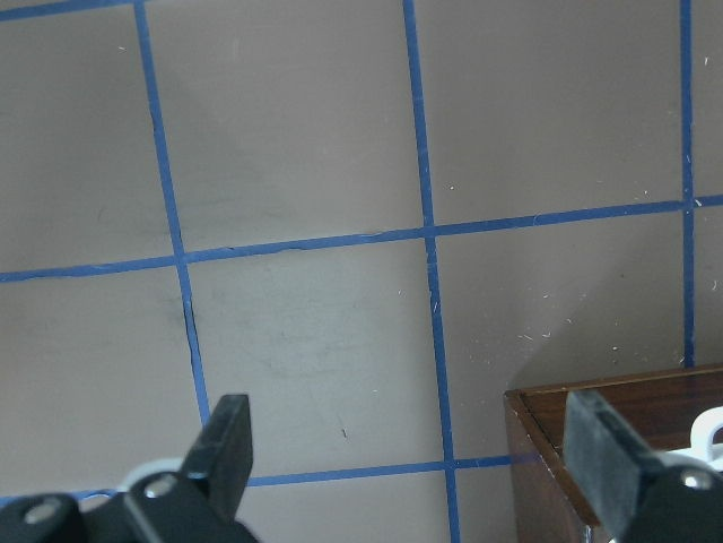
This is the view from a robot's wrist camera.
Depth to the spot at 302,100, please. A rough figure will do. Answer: 18 inches, roughly.
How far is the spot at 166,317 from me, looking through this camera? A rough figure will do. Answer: Roughly 20 inches from the viewpoint.
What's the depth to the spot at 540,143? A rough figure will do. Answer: 19 inches.
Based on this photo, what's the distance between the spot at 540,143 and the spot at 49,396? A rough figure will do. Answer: 21 inches
